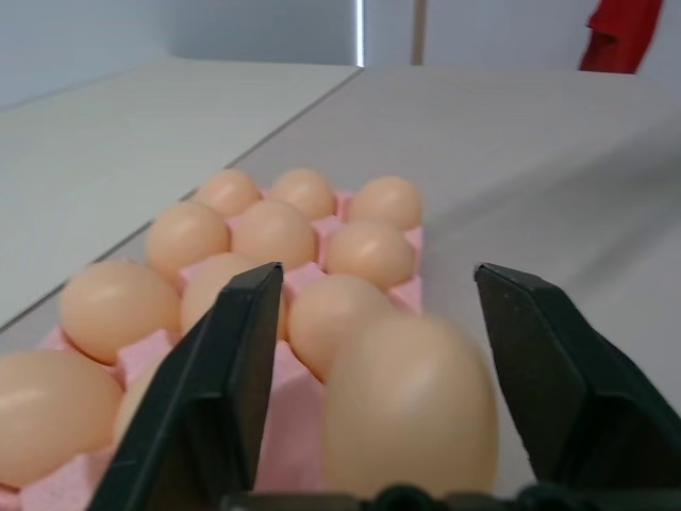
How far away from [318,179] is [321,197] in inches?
0.54

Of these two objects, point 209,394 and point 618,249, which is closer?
point 209,394

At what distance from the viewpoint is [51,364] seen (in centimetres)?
12.7

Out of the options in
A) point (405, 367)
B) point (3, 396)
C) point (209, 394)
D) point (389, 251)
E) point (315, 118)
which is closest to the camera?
point (209, 394)

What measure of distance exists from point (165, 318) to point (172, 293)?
0.044 feet

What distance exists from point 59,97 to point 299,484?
2.163ft

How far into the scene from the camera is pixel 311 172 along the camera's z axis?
0.23 meters

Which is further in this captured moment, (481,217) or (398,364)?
(481,217)

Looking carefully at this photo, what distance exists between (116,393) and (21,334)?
10.6cm

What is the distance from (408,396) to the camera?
0.259ft

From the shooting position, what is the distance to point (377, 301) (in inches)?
5.66

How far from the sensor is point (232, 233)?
0.659ft

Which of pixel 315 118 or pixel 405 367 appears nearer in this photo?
pixel 405 367

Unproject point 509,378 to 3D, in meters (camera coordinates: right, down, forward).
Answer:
(0.033, 0.024, 0.082)

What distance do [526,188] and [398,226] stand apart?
0.14 metres

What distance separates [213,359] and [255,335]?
10 mm

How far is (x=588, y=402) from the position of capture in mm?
63

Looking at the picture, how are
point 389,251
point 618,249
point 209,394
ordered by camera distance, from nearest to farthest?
point 209,394
point 389,251
point 618,249

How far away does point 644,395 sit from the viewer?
2.43 inches

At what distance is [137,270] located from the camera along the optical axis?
16.3 centimetres

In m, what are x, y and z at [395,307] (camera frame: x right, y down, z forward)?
(0.021, 0.019, 0.157)

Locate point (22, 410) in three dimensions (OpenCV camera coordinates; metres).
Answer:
(-0.089, 0.043, 0.115)

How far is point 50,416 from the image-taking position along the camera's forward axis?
11.6 centimetres
